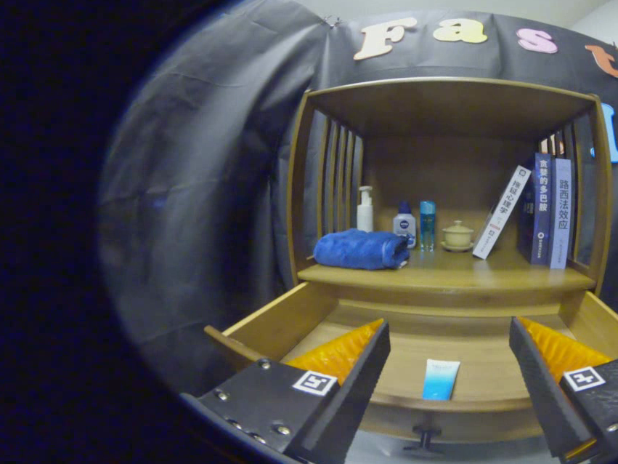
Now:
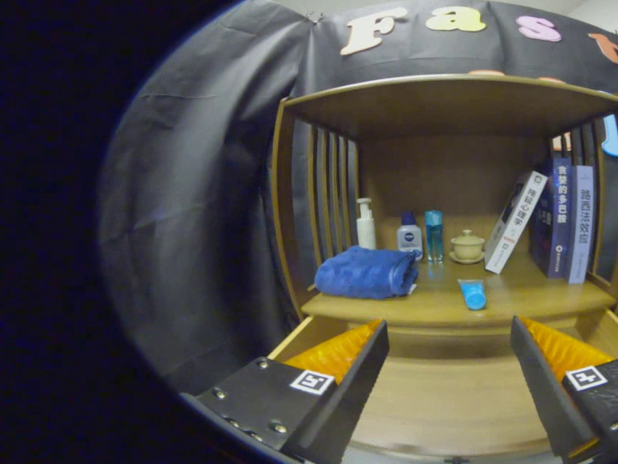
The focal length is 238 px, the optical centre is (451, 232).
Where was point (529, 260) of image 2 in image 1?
[516, 252]
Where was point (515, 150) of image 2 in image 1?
[506, 152]
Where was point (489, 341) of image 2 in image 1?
[474, 322]
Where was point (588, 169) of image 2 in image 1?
[566, 161]
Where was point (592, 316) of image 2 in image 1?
[574, 299]
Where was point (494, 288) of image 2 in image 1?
[480, 270]
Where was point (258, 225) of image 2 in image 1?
[263, 210]
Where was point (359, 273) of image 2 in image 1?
[355, 244]
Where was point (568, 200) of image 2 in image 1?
[548, 190]
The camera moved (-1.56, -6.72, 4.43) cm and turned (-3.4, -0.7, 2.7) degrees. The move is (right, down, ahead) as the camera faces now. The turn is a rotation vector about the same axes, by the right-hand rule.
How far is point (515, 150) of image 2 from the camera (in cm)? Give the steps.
Match in image 1: (506, 152)
Lens distortion: too large to triangulate
Depth ≈ 60.7 cm
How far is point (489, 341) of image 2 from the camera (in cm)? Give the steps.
Match in image 1: (474, 322)
Lens distortion: too large to triangulate
Depth ≈ 43.3 cm
